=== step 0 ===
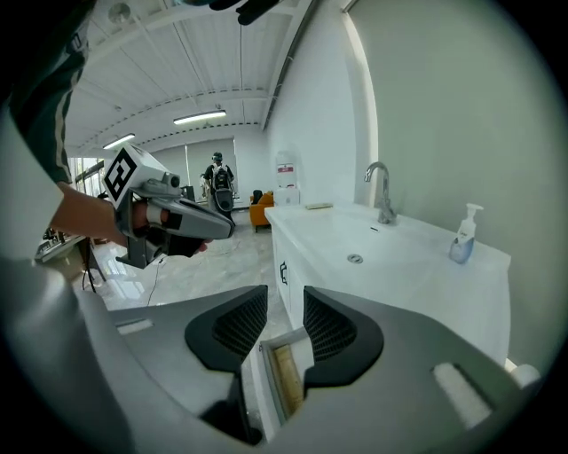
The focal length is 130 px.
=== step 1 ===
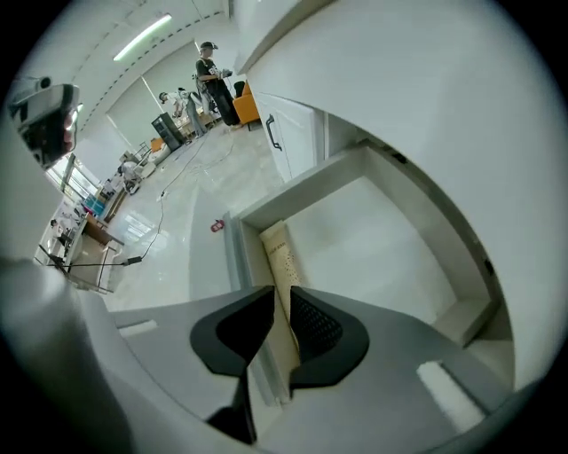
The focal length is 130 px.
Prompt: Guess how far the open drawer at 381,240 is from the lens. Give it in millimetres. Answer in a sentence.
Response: I'd say 148 mm.

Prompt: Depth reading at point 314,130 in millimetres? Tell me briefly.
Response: Maybe 156 mm.

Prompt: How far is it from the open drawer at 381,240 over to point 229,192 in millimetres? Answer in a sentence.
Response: It's about 1182 mm.

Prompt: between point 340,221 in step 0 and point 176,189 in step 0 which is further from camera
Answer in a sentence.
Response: The farther one is point 340,221 in step 0.

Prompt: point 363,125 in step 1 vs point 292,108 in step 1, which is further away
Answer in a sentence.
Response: Point 292,108 in step 1, it's more distant.

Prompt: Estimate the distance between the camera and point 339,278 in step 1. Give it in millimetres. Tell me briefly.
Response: 148 mm.

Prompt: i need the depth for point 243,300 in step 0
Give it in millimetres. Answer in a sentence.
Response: It's roughly 74 mm from the lens.

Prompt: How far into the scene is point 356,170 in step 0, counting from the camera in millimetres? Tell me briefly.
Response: 713 mm or so.

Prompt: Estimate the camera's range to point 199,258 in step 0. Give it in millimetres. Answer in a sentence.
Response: It's roughly 1720 mm from the lens.

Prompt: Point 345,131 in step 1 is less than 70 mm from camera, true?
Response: nope

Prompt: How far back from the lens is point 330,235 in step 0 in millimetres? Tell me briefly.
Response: 675 mm from the camera.

